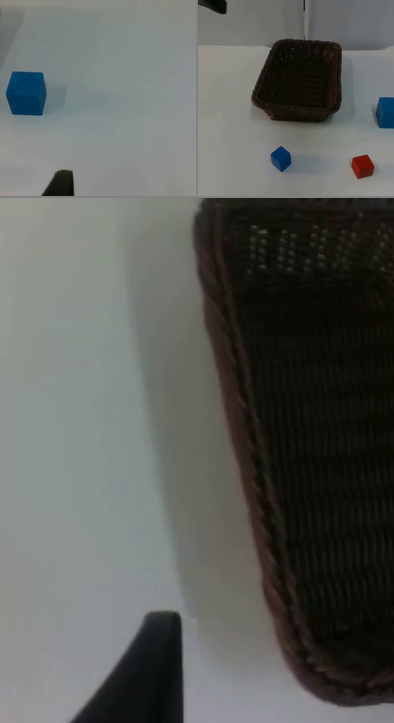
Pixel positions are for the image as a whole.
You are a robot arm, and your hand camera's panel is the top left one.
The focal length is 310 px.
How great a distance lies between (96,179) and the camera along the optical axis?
16.57 inches

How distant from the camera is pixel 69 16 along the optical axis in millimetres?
682

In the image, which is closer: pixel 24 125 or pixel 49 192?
pixel 49 192

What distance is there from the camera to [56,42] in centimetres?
62.0

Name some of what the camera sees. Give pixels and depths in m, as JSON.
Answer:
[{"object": "large blue cube", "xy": [27, 93], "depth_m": 0.461}]

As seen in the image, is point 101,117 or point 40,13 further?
point 40,13

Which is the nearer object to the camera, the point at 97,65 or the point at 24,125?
the point at 24,125

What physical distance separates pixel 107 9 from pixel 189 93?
11.25 inches

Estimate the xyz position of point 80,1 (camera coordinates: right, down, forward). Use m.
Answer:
(-0.041, -0.222, 0.721)

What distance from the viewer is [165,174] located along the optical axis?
0.43m

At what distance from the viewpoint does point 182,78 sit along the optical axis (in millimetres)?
555

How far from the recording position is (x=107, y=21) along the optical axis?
26.29 inches

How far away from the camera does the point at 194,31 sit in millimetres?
648

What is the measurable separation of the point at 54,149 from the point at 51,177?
1.81 inches

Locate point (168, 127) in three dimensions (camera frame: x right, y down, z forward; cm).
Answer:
(11.0, 4.5, 48.4)

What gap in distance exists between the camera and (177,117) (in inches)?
19.54

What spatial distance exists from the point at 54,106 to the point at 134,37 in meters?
0.23

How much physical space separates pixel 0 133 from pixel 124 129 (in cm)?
19.0
